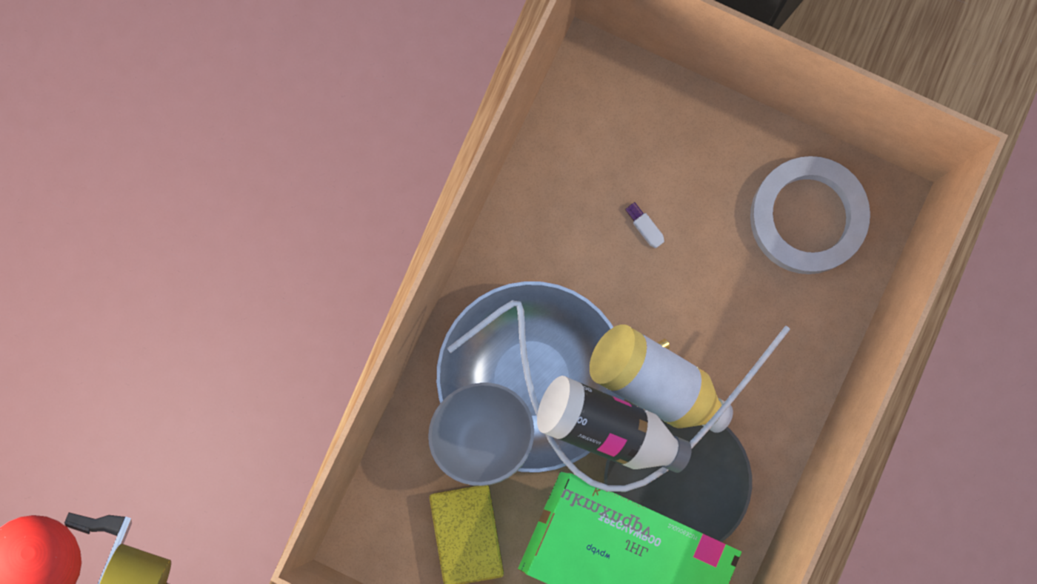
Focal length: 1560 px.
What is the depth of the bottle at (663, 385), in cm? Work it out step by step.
Physical size ≈ 12.6 cm
Endpoints: (597, 345), (713, 415)
Size in pixels = sqrt((713 - 597)^2 + (415 - 345)^2) = 135 px
Depth = focal length * physical size / size in pixels = 1560 * 12.6 / 135 = 145.6 cm
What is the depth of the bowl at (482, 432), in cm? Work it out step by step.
Physical size ≈ 9.7 cm
Endpoints: (444, 471), (518, 396)
Size in pixels = sqrt((518 - 444)^2 + (471 - 396)^2) = 105 px
Depth = focal length * physical size / size in pixels = 1560 * 9.7 / 105 = 144.1 cm
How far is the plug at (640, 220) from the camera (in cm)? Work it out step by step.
Physical size ≈ 4.8 cm
Endpoints: (629, 205), (659, 244)
Size in pixels = sqrt((659 - 629)^2 + (244 - 205)^2) = 49 px
Depth = focal length * physical size / size in pixels = 1560 * 4.8 / 49 = 152.8 cm
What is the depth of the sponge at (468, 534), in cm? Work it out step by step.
Physical size ≈ 5.7 cm
Endpoints: (436, 540), (496, 530)
Size in pixels = sqrt((496 - 436)^2 + (540 - 530)^2) = 61 px
Depth = focal length * physical size / size in pixels = 1560 * 5.7 / 61 = 145.8 cm
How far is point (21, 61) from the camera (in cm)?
239.2
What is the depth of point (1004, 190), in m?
2.37
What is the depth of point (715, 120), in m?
1.54
